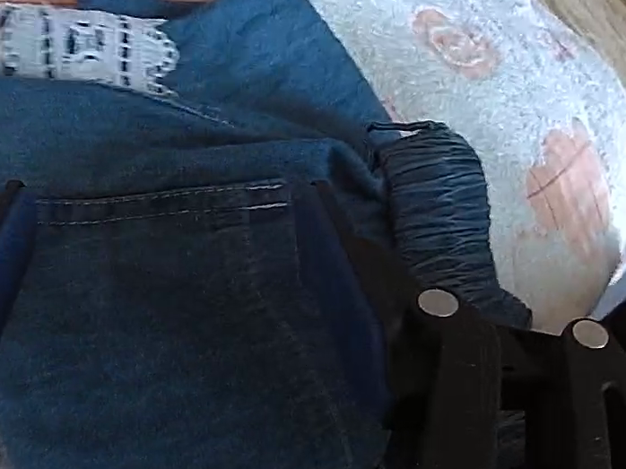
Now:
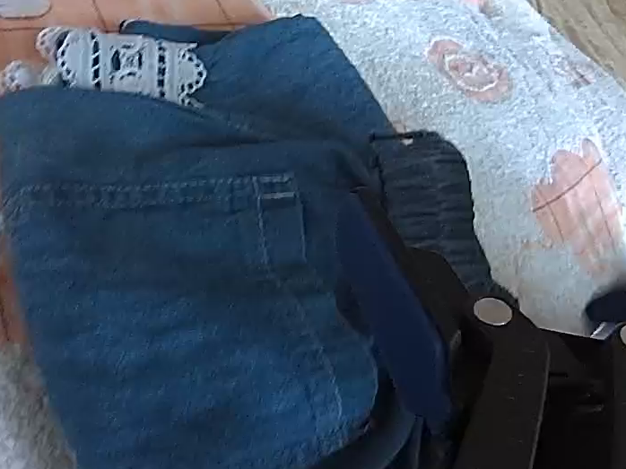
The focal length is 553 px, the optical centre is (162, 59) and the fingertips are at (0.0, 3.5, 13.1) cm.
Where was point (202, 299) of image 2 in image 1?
[183, 339]
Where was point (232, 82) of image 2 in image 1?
[206, 62]
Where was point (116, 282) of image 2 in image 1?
[78, 323]
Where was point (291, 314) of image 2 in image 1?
[289, 354]
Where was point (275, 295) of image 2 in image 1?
[269, 330]
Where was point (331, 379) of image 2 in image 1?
[339, 430]
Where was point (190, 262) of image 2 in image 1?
[166, 293]
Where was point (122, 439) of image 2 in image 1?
out of view
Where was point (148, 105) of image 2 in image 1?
[109, 95]
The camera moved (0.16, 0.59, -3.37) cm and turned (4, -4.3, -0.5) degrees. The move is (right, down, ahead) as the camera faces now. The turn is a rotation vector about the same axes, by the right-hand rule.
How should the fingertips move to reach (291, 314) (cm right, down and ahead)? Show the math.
Match in image 1: (289, 354)
Lens distortion: too large to triangulate
Depth by eye ≈ 14.2 cm
Right of the camera ≈ 3.7 cm
Down from the camera ≈ 7.2 cm
Offset = (right, down, depth) - fingertips = (3.7, 7.2, 14.2) - (0.0, 3.5, 13.1) = (3.7, 3.7, 1.1) cm
Between the fingers? no
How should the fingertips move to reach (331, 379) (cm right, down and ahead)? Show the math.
Match in image 1: (339, 430)
Lens distortion: too large to triangulate
Depth by eye ≈ 12.6 cm
Right of the camera ≈ 4.5 cm
Down from the camera ≈ 8.7 cm
Offset = (right, down, depth) - fingertips = (4.5, 8.7, 12.6) - (0.0, 3.5, 13.1) = (4.5, 5.2, -0.5) cm
Between the fingers? no
